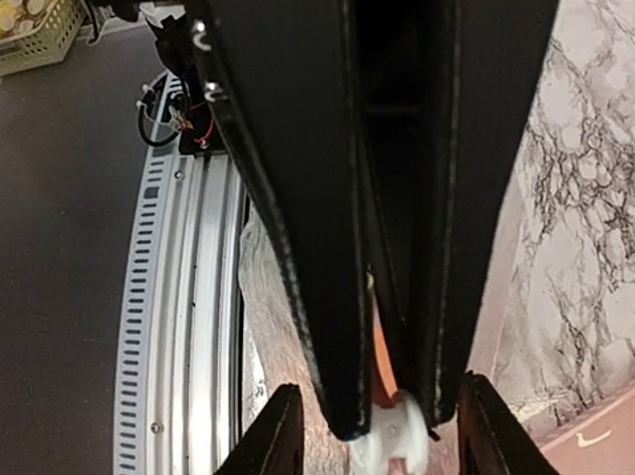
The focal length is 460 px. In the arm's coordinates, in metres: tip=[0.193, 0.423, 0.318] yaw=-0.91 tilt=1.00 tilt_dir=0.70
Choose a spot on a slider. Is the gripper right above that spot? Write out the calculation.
Slider: at (393, 449)
Spot straight below the gripper: (375, 403)
Offset right in the picture ~ 0.005 m
Offset up in the picture ~ -0.009 m
Picture right, in the arm's axes = (cos(yaw), sin(yaw)) = (cos(-0.91), sin(-0.91)) = (0.614, -0.790)
Picture up, in the arm's axes = (-sin(yaw), cos(yaw)) = (0.790, 0.614)
Move = offset right * picture right + offset up * picture up = 0.005 * (0.614, -0.790) + (-0.009) * (0.790, 0.614) = (-0.004, -0.009) m
Goal = tip + move = (0.193, 0.423) + (-0.004, -0.009) = (0.189, 0.414) m
Length of the move = sqrt((-0.004)**2 + (-0.009)**2) = 0.010 m
Lined up (within 0.02 m)? 0.010 < 0.02, so yes
